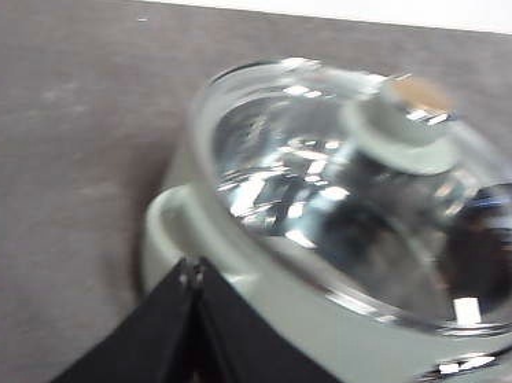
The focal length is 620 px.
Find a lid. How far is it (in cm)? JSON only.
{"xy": [345, 192], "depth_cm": 49.4}
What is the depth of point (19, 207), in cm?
46.8
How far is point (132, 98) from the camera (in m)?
0.63
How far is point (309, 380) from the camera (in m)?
0.08
